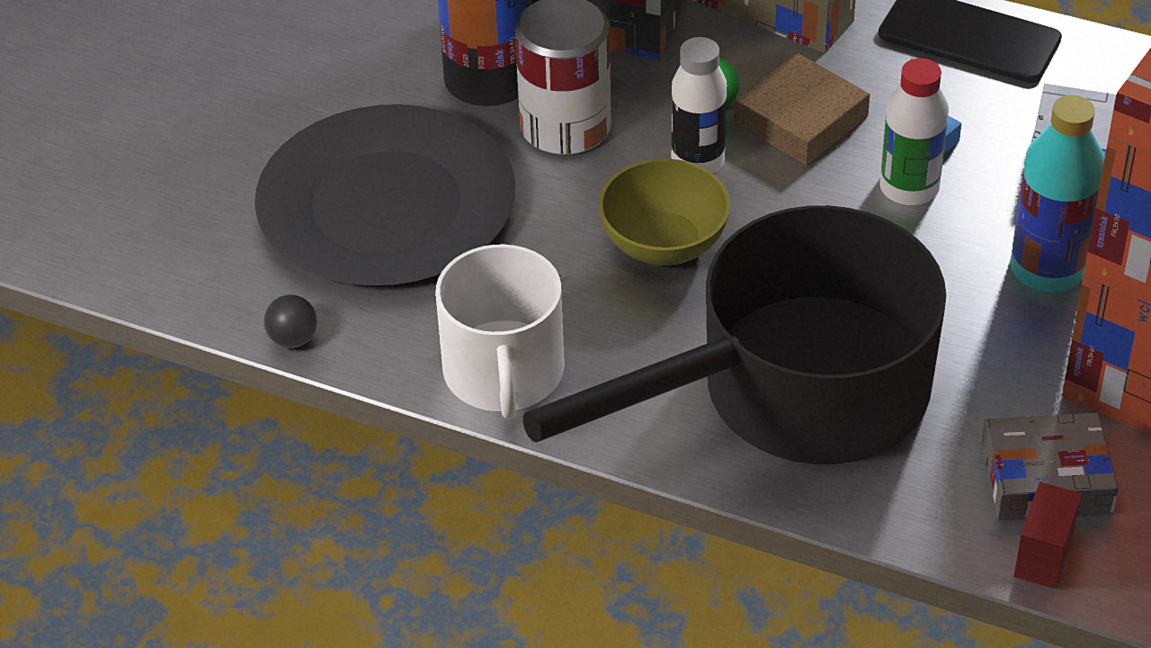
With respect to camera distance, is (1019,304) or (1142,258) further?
(1019,304)

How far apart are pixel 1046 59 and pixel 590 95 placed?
0.39 m

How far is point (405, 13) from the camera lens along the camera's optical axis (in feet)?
6.97

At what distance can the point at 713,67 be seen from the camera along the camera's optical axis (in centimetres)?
190.8

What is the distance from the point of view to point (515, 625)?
2557 millimetres

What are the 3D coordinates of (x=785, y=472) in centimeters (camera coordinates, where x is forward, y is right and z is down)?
(176.7, 14.9, 10.6)

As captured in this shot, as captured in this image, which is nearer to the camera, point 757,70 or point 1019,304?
point 1019,304

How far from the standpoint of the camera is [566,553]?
2.62 meters

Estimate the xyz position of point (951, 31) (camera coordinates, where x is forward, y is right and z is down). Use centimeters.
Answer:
(207.9, 31.5, -24.5)

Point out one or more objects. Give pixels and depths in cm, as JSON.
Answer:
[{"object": "can", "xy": [564, 76], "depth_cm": 193.2}, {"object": "mug", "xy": [500, 305], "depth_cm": 185.7}]

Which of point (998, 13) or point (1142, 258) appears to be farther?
point (998, 13)

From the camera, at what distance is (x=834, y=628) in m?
2.55

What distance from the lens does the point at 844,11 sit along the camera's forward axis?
2.08 meters

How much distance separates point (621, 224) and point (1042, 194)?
1.070 feet

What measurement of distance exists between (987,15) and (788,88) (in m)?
0.21

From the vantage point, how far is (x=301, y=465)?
8.895 ft

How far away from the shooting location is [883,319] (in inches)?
73.29

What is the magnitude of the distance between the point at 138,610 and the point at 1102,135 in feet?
3.83
